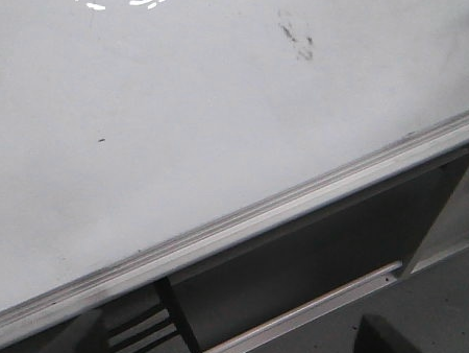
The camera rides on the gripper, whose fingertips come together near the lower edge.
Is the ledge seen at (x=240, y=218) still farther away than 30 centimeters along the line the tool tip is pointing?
no
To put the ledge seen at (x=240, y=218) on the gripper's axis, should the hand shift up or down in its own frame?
down
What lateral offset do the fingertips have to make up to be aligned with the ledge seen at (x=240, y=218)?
right: 0.8 centimeters
